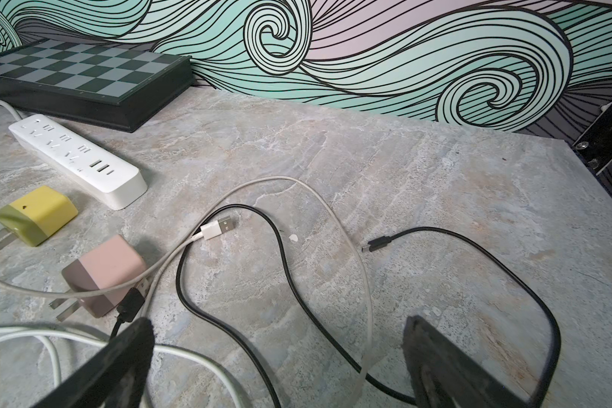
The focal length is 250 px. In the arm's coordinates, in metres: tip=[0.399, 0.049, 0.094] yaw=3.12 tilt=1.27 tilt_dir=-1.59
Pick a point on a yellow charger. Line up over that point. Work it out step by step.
Yellow charger: at (32, 218)
Going straight down, the gripper lands at: (276, 387)
Error right in the image: about -0.219 m
Error up in the image: about 0.111 m
Image right, in the arm's axes = (cos(yaw), sin(yaw)) = (cos(3.12), sin(3.12)) = (-1.000, 0.022)
Image up, in the arm's axes = (-sin(yaw), cos(yaw)) = (-0.022, -1.000)
Move = error right * image right + error up * image up = -0.219 * (-1.000, 0.022) + 0.111 * (-0.022, -1.000) = (0.217, -0.116) m
Goal = tip + move = (0.399, 0.049) + (0.217, -0.116) = (0.616, -0.067) m
Length of the move = sqrt(0.217^2 + (-0.116)^2) = 0.246 m
Lined up to begin with (within 0.02 m)? 0.246 >= 0.02, so no
